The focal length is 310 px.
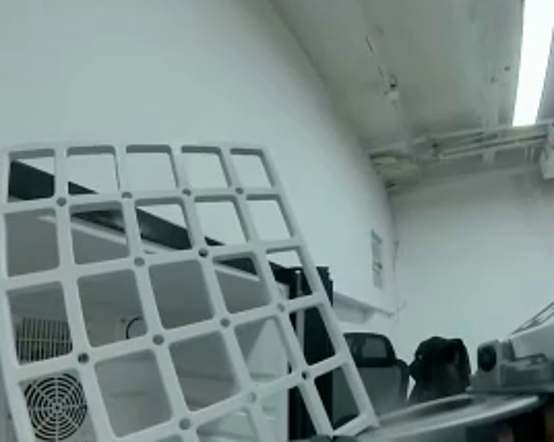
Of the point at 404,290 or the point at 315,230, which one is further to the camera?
the point at 404,290

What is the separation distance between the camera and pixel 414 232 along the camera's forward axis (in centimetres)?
313.8

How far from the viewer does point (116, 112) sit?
86.0 centimetres

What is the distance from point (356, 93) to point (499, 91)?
3.979ft

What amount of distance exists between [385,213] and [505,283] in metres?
1.40

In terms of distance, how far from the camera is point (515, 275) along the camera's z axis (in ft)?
7.96

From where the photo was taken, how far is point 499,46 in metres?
1.86

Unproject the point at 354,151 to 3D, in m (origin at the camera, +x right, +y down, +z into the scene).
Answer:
(0.634, -0.594, 2.588)

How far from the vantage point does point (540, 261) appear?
2340 millimetres

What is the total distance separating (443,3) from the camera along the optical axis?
171.7 centimetres

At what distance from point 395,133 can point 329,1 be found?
1.30 metres

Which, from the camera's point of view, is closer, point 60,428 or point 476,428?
point 476,428

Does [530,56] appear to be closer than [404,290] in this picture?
Yes

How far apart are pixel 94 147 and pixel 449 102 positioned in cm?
289.7

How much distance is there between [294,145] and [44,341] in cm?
153.8

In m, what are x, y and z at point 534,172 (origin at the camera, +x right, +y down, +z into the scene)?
(2.635, -0.629, 2.660)

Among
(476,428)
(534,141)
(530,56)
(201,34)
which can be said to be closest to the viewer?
(476,428)

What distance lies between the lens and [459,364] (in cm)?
132.3

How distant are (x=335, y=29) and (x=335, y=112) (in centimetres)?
62.3

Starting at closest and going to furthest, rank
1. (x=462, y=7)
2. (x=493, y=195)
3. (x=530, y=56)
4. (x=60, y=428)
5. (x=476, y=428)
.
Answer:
(x=476, y=428) → (x=60, y=428) → (x=530, y=56) → (x=462, y=7) → (x=493, y=195)

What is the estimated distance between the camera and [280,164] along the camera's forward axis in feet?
5.03

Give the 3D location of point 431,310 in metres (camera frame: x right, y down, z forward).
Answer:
(1.515, 0.858, 2.746)

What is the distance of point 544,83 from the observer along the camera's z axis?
1.57 m
